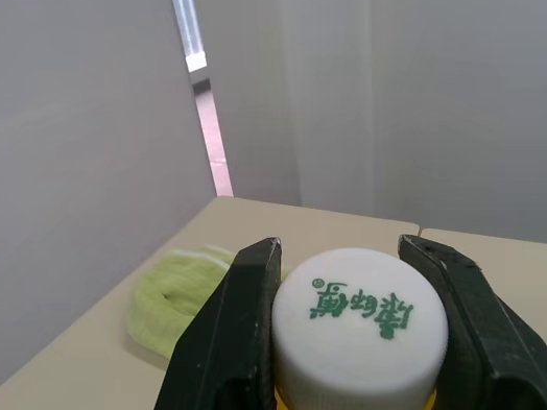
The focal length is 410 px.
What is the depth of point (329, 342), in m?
0.067
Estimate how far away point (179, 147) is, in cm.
77.8
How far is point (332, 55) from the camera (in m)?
0.749
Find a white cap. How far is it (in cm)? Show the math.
Pixel: (361, 334)
Edge pixels: (275, 347), (445, 347)
Size in pixels = 445 − 275 = 170 px
Physical size ≈ 2.8 cm
Depth = focal length × physical size ÷ size in pixels = 410 × 2.8 ÷ 170 = 6.8 cm
